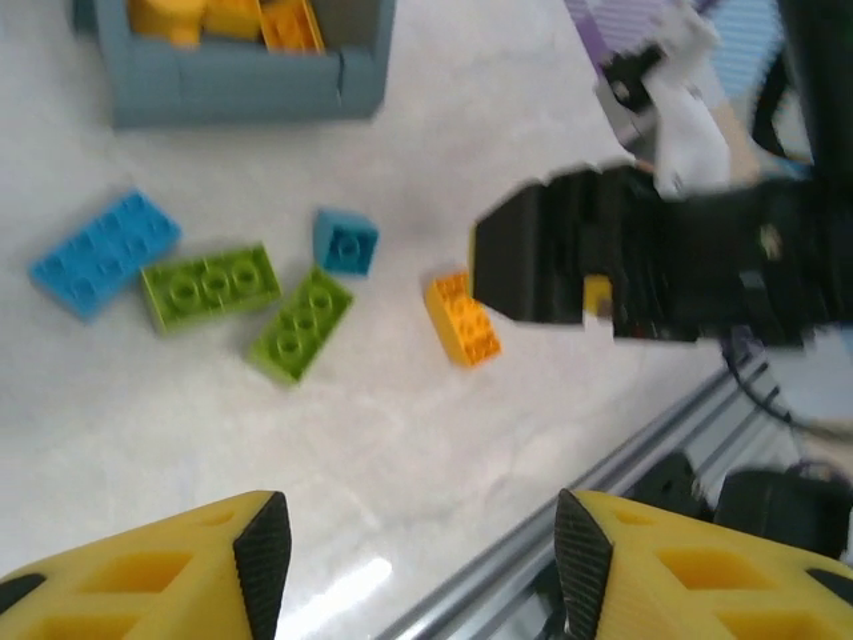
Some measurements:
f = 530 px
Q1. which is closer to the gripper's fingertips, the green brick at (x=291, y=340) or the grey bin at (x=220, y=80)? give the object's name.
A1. green brick

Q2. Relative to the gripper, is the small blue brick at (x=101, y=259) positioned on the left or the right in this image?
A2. left

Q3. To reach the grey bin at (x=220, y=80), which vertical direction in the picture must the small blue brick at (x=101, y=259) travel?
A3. up

